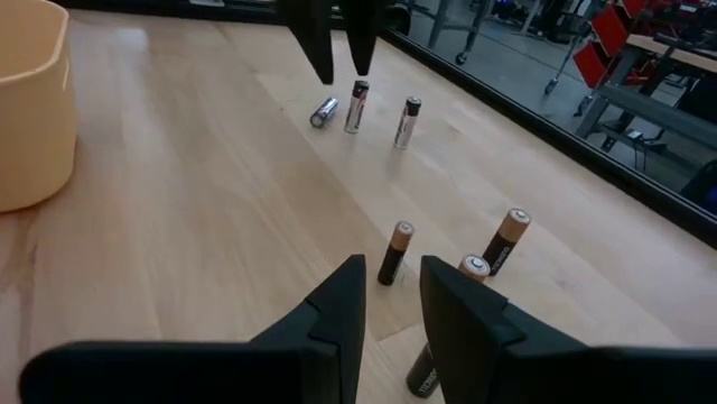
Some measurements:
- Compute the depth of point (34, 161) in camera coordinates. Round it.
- It's 18 centimetres away.
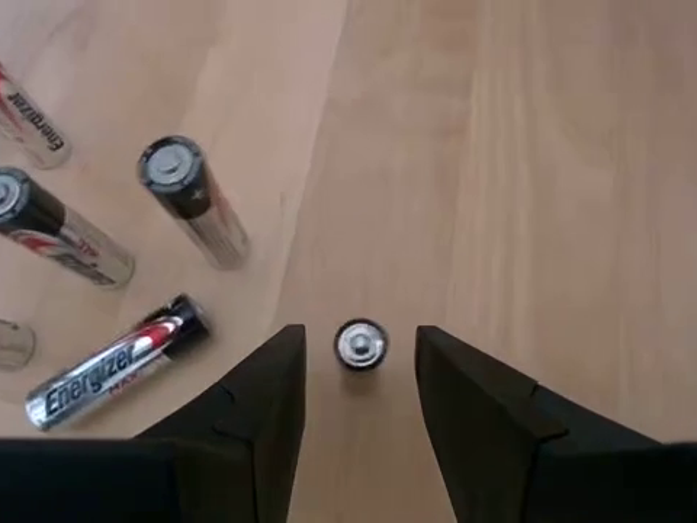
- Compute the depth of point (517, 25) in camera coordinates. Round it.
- It's 18 centimetres away.
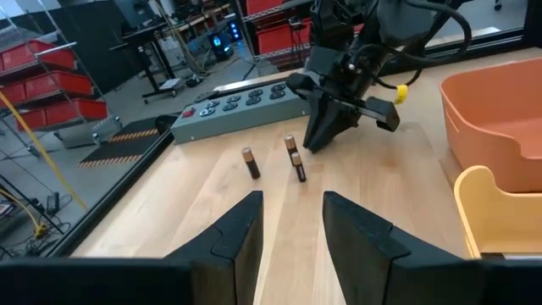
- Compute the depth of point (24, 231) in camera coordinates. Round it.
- It's 234 centimetres away.
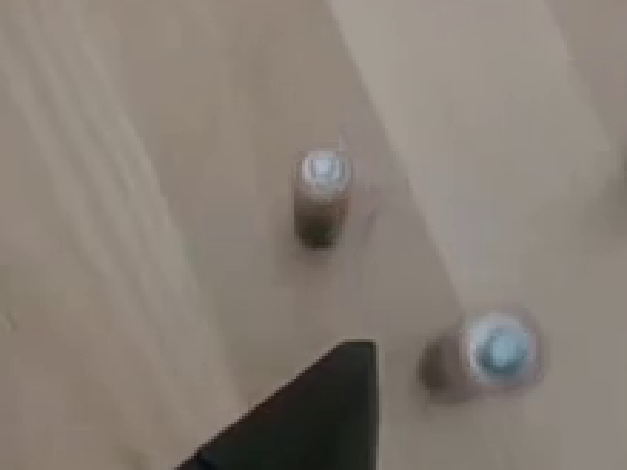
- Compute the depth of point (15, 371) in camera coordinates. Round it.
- It's 18 centimetres away.
